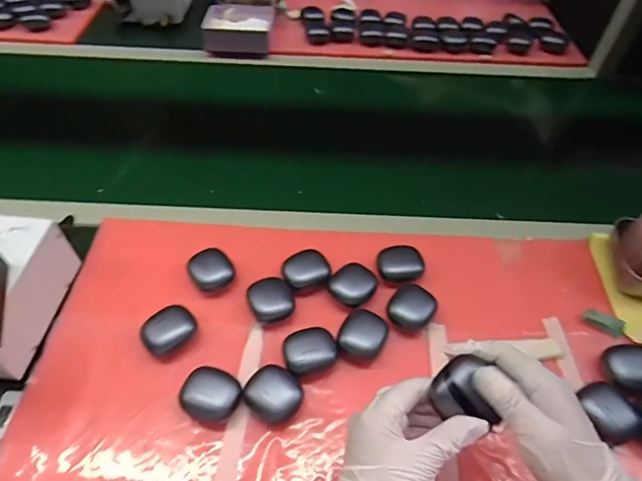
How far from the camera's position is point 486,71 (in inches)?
36.07

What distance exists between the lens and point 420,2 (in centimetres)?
115.1

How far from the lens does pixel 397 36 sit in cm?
90.6

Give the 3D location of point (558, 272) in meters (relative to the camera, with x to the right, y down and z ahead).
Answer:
(0.303, 0.041, 0.572)

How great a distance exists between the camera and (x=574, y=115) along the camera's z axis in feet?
3.065

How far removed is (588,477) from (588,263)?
35.7 cm

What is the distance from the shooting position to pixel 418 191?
3.690 feet

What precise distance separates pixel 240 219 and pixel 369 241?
17.8cm

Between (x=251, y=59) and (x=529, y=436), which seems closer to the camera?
(x=529, y=436)

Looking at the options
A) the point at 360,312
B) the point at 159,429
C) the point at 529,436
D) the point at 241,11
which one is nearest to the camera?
the point at 529,436

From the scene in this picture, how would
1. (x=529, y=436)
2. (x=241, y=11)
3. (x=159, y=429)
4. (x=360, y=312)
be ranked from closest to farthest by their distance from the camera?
1. (x=529, y=436)
2. (x=159, y=429)
3. (x=360, y=312)
4. (x=241, y=11)

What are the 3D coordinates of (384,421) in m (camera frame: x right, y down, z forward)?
(0.046, 0.131, 0.323)

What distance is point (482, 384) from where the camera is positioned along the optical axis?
32.0cm

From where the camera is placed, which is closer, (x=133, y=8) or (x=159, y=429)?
(x=159, y=429)

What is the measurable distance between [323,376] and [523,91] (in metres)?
0.856

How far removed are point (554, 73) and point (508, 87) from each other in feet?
0.320

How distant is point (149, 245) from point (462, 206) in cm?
84.6

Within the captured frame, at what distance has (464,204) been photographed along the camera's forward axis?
1.168 meters

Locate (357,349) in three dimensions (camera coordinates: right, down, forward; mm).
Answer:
(39, 116, 477)

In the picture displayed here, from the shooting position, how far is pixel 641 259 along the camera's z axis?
54.4 centimetres

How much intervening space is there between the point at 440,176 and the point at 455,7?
1.334 feet

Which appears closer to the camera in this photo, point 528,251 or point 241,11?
point 528,251

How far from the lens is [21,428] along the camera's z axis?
1.441ft
